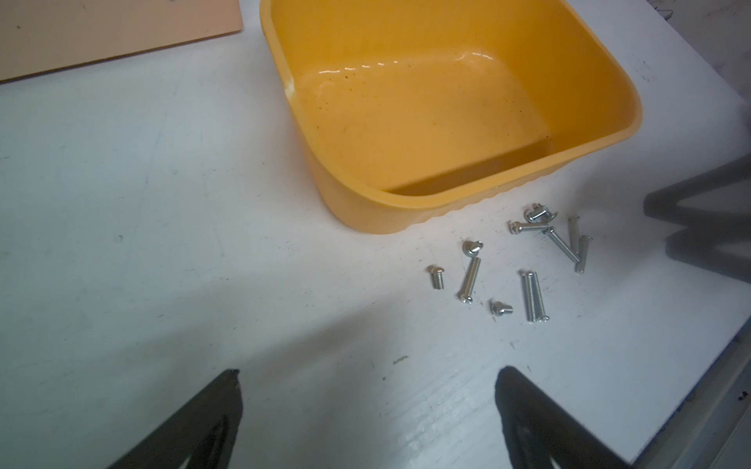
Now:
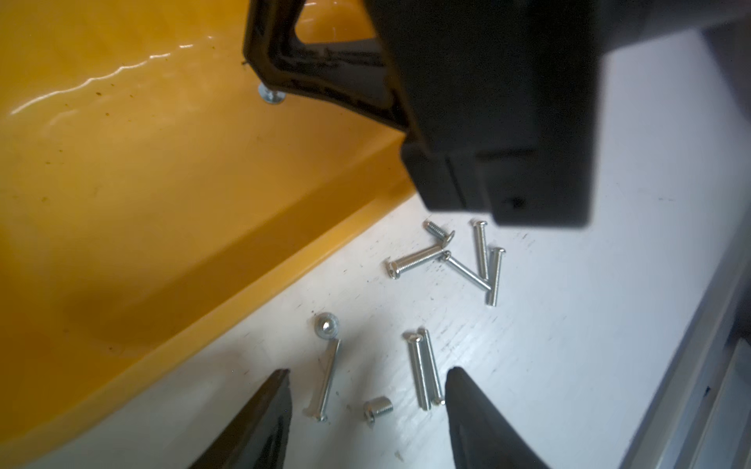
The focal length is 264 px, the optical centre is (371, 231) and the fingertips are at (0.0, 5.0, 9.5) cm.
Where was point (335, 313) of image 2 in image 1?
[475, 244]
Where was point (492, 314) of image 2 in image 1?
[579, 279]
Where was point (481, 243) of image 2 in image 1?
[574, 230]
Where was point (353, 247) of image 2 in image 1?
[487, 207]
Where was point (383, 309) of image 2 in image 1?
[505, 251]
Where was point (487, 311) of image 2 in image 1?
[575, 276]
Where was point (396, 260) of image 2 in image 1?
[517, 222]
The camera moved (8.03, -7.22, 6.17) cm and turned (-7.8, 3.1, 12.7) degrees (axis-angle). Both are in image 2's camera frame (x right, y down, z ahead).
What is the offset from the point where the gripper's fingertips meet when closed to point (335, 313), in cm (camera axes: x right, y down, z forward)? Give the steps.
Match in image 1: (475, 244)
Lens distortion: small
With the camera's turn undone = (475, 244) rotated by (7.8, -3.1, -12.7) degrees = (456, 187)
Parallax in y = 187 - 313 = -126 px
Pixels from centre = 187 - 231 = -44 px
Depth = (focal length * move down - pixels from centre * move ahead) / parallax = (264 * (-7.22) - (-44) * 6.17) / (-126) = (-1906.08 - (-271.48)) / (-126) = -1634.6 / (-126) = 13.0 cm
Right of the camera: about -1.8 cm
Down from the camera: about 3.8 cm
Offset = (right, down, depth) - fingertips = (-1.8, 3.8, 13.0) - (0.0, 5.0, 9.5) = (-1.8, -1.2, 3.5) cm
Would closing now pinch that exact spot? no
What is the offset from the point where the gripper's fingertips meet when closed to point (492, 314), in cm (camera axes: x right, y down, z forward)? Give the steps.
Match in image 1: (579, 279)
Lens distortion: small
With the camera's turn undone = (579, 279) rotated by (7.8, -3.1, -12.7) degrees = (557, 199)
Parallax in y = 199 - 314 = -115 px
Pixels from centre = 199 - 231 = -32 px
Depth = (focal length * move down - pixels from centre * move ahead) / parallax = (264 * (-7.22) - (-32) * 6.17) / (-115) = (-1906.08 - (-197.44)) / (-115) = -1708.64 / (-115) = 14.9 cm
Right of the camera: about 6.9 cm
Down from the camera: about 4.4 cm
Offset = (right, down, depth) - fingertips = (6.9, 4.4, 14.9) - (0.0, 5.0, 9.5) = (6.9, -0.6, 5.4) cm
Would closing now pinch that exact spot? no
